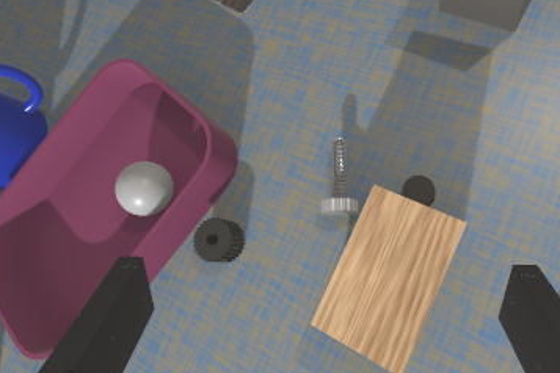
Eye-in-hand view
Prompt: Which one is the hand closer to, the tray at <79, 209> or the gear at <226, 243>?
Response: The gear

Prompt: Want to know: the block at <388, 278> or the bolt at <339, 184>, nearer the gripper tips?
Response: The block

Prompt: Distance from the end of the fingers to the ball at <145, 188>, please.
Response: 21.4 cm

